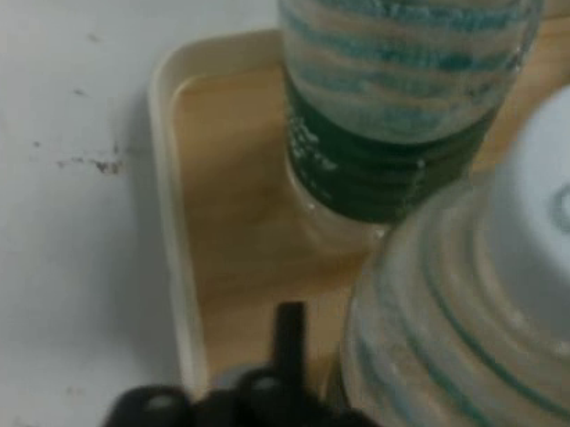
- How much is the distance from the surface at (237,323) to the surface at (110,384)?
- Approx. 46 mm
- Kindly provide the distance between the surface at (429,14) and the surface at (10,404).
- Approx. 193 mm
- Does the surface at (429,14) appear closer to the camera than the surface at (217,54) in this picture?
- Yes
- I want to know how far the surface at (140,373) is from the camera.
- Approx. 281 mm
